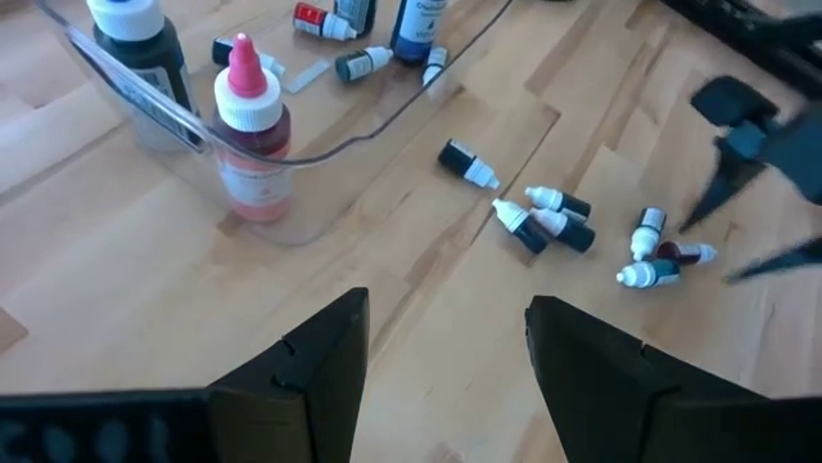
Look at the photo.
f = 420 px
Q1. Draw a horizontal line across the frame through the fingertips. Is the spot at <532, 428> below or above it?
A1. below

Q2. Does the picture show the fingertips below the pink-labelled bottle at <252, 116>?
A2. yes

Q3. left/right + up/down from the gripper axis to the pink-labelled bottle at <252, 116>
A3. left: 80 mm and up: 43 mm

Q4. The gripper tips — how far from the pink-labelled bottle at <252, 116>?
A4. approx. 126 mm

